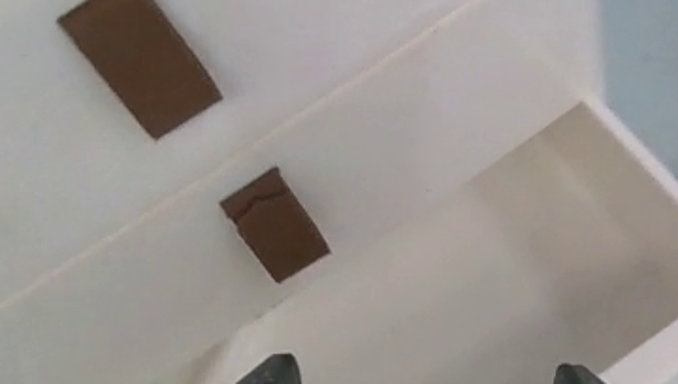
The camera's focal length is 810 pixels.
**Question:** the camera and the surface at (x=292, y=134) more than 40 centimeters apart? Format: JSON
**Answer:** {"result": false}

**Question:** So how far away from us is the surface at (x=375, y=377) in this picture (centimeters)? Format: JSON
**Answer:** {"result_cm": 34.3}

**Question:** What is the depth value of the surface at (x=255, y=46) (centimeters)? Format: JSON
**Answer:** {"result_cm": 21.2}

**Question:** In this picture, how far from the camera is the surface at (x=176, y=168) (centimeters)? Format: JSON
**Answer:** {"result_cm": 22.8}

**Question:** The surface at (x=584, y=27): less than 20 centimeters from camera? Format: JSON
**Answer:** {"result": false}

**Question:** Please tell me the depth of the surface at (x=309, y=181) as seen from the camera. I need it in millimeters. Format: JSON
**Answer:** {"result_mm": 256}

